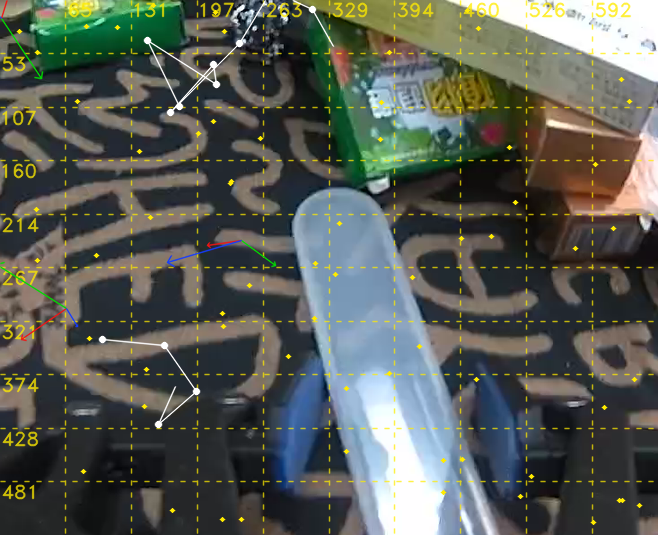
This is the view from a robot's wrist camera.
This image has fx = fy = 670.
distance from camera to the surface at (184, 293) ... 19.1 cm
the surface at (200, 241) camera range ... 20.3 cm
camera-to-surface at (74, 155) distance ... 22.3 cm
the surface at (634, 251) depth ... 20.9 cm
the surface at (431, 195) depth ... 22.4 cm
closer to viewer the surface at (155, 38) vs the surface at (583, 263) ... The surface at (583, 263)
